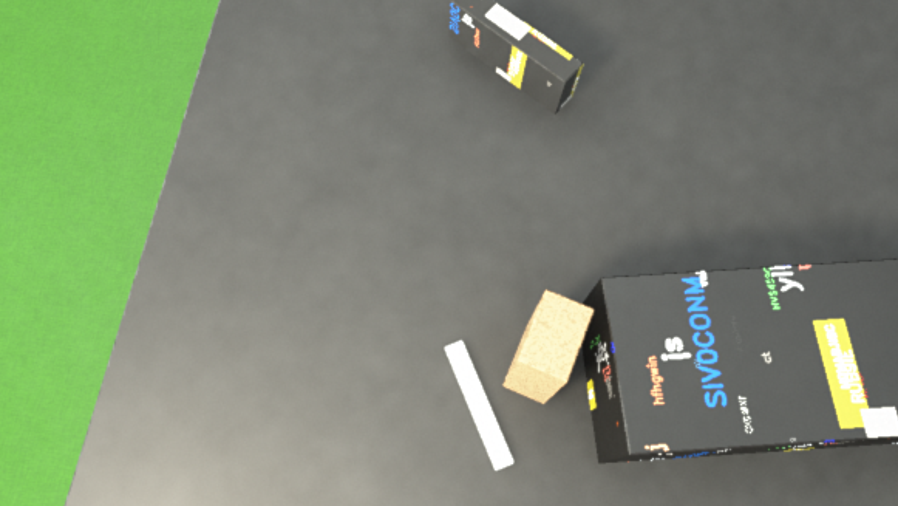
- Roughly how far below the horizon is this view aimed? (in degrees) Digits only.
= 70
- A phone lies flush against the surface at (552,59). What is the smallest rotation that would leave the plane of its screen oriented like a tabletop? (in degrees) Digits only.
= 1
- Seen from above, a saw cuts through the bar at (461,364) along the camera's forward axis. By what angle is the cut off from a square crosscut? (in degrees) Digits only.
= 68
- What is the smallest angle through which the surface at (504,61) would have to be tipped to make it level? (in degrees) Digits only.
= 90
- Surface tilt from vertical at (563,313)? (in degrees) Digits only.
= 90
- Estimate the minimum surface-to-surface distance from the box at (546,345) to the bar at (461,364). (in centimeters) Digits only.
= 1.3
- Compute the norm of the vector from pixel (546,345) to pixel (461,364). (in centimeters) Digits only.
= 9.0
